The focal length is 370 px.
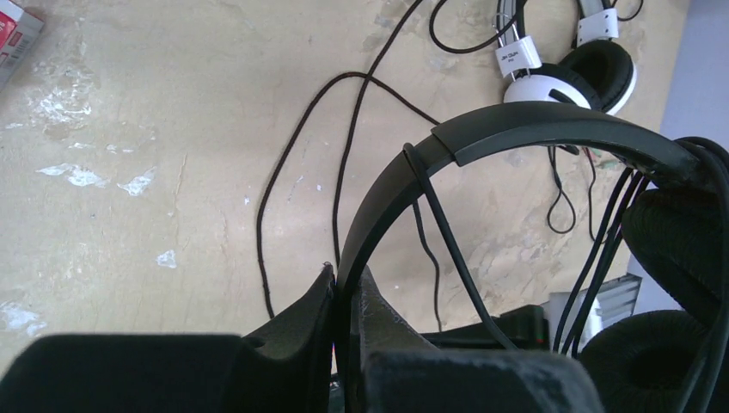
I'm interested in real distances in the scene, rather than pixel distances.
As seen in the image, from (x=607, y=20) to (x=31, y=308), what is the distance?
642 mm

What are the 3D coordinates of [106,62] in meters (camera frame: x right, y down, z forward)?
(-0.195, -0.109, 0.270)

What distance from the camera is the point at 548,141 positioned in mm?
100

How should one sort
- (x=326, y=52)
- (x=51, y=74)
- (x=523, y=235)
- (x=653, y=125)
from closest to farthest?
(x=51, y=74)
(x=326, y=52)
(x=523, y=235)
(x=653, y=125)

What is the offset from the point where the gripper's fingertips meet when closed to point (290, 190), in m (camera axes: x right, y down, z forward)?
(-0.070, -0.044, 0.213)

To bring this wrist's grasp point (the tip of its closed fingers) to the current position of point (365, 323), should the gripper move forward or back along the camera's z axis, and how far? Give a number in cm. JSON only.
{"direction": "back", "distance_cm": 6.0}

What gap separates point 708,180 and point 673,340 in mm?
81

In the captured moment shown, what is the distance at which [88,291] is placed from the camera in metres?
0.304

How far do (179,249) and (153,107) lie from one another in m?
0.121

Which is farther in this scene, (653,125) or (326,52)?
(653,125)

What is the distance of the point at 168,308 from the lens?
1.106ft

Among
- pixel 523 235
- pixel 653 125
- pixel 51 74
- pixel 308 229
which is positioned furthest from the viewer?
pixel 653 125

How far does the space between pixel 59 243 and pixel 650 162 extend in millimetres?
373

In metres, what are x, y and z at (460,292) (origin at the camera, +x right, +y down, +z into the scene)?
(0.125, 0.113, 0.511)

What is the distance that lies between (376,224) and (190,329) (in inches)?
12.65

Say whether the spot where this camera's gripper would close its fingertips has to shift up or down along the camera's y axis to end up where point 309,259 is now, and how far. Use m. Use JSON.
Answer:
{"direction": "down", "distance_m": 0.027}

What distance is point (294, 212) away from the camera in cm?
37.0

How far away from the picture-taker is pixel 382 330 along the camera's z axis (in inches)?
3.33

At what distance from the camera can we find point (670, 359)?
14.8cm

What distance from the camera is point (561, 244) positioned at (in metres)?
0.593

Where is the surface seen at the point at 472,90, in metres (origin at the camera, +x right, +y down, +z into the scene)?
(0.119, -0.139, 0.431)

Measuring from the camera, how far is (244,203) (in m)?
0.344

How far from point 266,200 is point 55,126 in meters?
0.163

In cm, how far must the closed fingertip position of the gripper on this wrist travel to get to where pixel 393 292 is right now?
32.0

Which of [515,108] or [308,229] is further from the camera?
[308,229]

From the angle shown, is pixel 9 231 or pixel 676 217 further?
pixel 9 231

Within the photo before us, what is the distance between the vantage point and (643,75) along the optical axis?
22.69 inches
